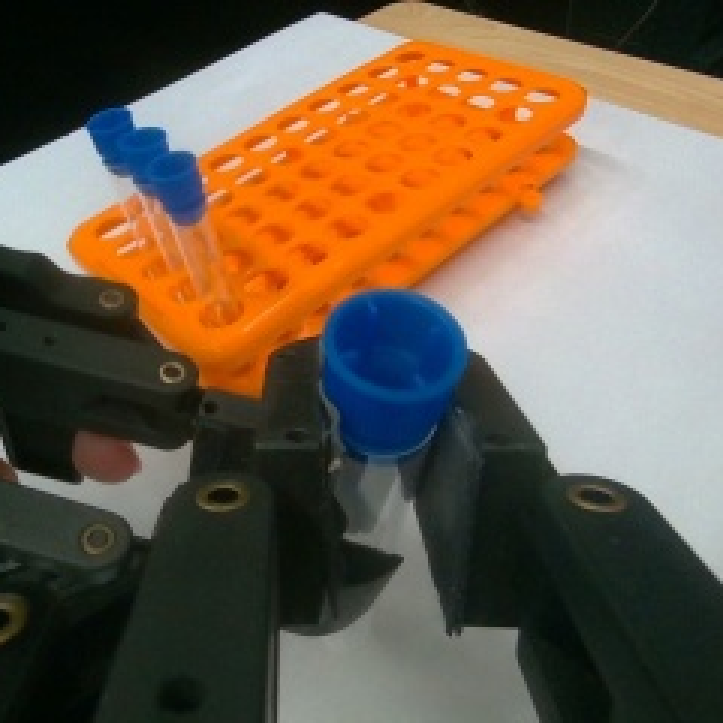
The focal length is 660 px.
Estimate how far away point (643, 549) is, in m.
0.061
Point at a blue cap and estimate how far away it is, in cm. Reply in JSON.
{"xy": [393, 344], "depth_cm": 9.2}
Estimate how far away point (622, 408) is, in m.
0.252
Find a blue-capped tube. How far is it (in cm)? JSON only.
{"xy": [176, 182], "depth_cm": 20.1}
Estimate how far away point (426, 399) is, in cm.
8.1
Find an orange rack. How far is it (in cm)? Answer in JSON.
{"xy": [363, 185], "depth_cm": 30.2}
